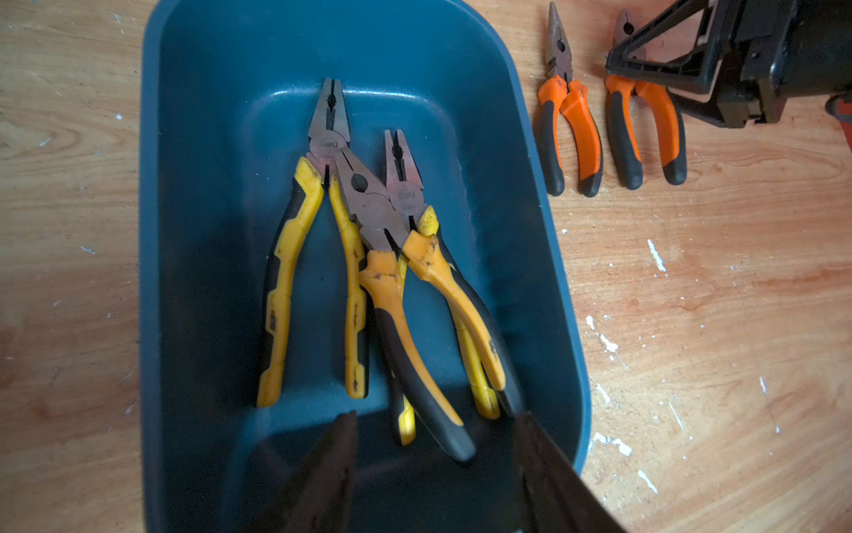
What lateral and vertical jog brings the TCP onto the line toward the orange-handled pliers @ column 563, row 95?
Right: 10.5 centimeters, up: 8.9 centimeters.
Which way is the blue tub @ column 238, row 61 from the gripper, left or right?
Left.
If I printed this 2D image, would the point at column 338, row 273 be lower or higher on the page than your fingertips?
Higher.
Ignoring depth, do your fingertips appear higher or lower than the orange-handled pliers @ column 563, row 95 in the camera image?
Lower.
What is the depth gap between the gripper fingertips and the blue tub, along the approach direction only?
About 11.9 centimeters.
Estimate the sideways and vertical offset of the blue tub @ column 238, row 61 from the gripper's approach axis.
Left: 10.0 centimeters, up: 10.3 centimeters.
